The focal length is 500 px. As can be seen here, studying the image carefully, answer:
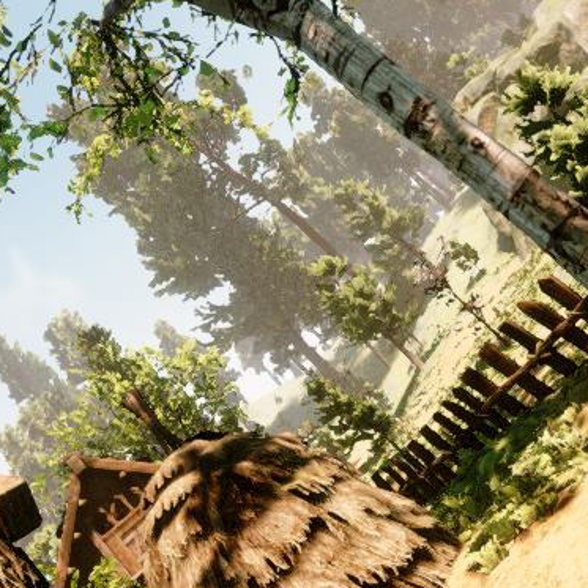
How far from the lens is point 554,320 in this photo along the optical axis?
700 centimetres

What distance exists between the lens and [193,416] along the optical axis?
25.6 meters

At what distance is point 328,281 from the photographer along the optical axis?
65029 millimetres

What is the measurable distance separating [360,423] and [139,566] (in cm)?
1097

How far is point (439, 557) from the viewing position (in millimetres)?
4514

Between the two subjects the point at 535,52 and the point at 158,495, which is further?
the point at 535,52

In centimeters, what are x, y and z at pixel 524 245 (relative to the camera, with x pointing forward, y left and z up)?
(3220, -1432, 277)

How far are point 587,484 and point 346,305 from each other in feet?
106

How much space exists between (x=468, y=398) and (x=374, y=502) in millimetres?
4429

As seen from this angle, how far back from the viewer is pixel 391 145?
269ft

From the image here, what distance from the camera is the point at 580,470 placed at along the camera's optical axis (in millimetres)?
4159

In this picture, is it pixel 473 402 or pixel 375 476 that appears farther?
pixel 375 476

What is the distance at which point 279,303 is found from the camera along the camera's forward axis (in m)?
70.2

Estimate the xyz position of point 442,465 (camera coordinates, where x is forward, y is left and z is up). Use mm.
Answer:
(9662, -2975, -3475)

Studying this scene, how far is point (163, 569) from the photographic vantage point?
4.59 meters

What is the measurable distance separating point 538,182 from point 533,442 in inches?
136

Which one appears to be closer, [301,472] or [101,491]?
[301,472]

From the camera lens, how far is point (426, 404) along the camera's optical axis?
30220 millimetres

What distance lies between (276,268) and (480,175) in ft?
193

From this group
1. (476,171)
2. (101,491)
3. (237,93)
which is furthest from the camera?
(237,93)

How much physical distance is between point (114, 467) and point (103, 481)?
0.81 m

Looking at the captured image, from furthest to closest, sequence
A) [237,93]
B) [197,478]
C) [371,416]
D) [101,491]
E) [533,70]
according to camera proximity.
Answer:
1. [237,93]
2. [371,416]
3. [101,491]
4. [533,70]
5. [197,478]

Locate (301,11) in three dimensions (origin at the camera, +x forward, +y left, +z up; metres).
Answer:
(6.51, -0.09, 3.20)
